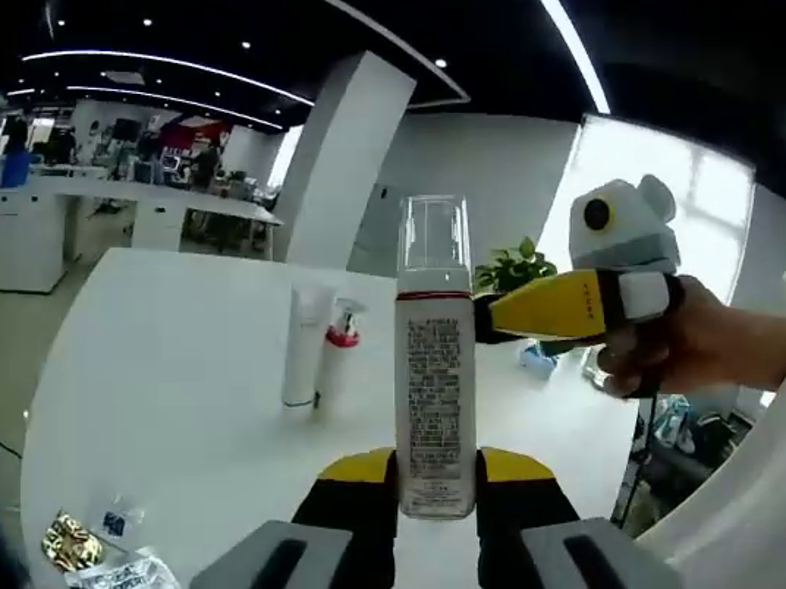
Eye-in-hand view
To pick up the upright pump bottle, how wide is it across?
Something like 0.026 m.
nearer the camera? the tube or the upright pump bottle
The upright pump bottle sits closer.
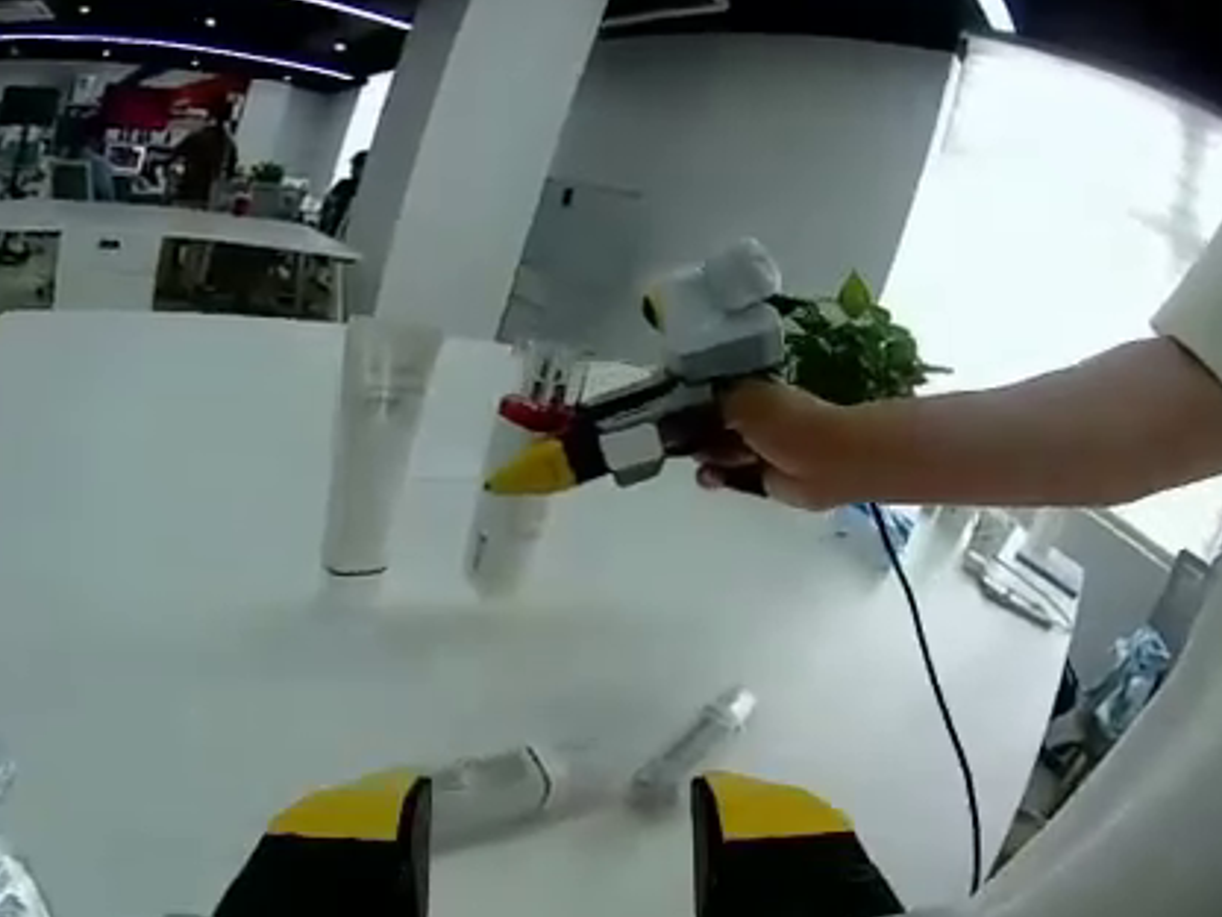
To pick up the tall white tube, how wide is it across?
Something like 0.045 m.
